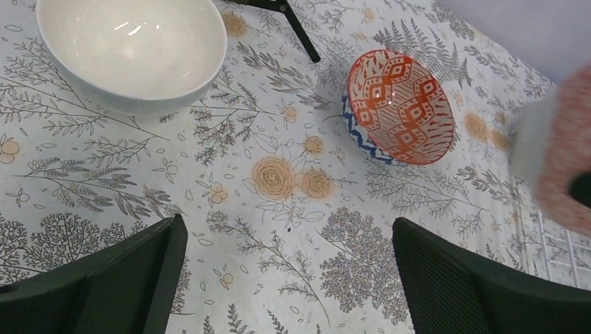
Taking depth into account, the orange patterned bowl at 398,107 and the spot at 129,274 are 34 centimeters apart.
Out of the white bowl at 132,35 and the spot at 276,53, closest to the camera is the white bowl at 132,35.
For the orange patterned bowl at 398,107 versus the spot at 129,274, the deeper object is the orange patterned bowl at 398,107.
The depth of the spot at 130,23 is 27 centimeters.
